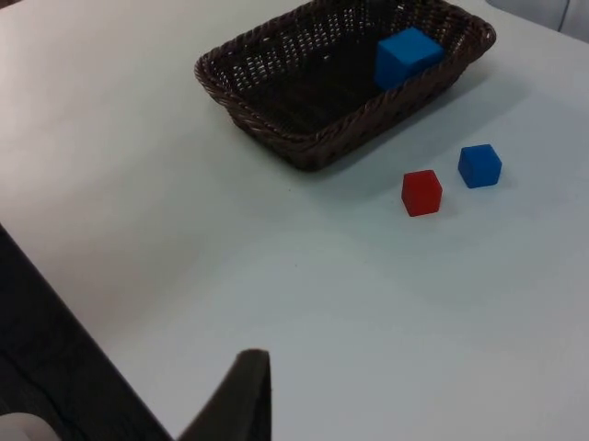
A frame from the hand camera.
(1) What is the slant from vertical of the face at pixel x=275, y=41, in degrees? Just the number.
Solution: 16
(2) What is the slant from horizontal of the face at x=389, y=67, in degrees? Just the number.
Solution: 88
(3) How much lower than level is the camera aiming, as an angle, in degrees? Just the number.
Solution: 47
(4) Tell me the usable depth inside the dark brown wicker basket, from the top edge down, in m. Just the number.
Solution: 0.06
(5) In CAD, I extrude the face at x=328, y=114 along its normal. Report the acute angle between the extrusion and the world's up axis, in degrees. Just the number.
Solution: 0
